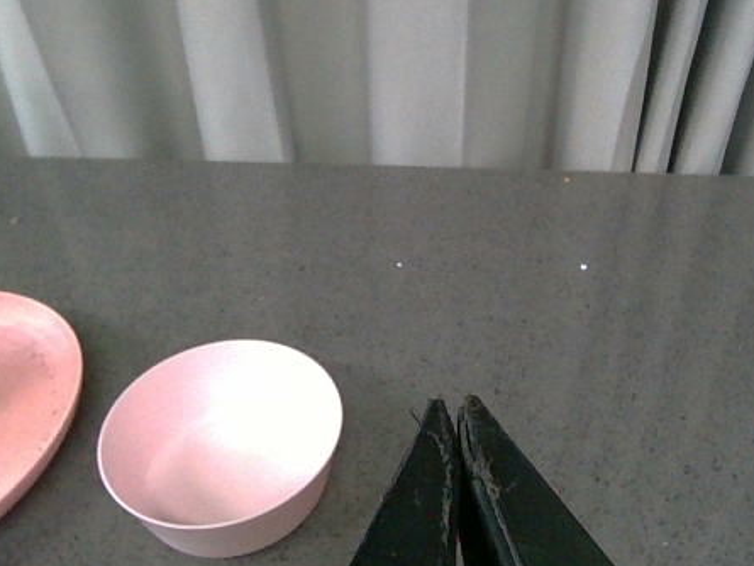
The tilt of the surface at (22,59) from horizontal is 85 degrees.
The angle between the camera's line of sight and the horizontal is 35 degrees.
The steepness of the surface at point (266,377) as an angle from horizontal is 72 degrees.
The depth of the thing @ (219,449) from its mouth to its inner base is 38 millimeters.
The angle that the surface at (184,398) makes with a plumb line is 23 degrees.
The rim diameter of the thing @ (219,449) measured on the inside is 117 millimeters.
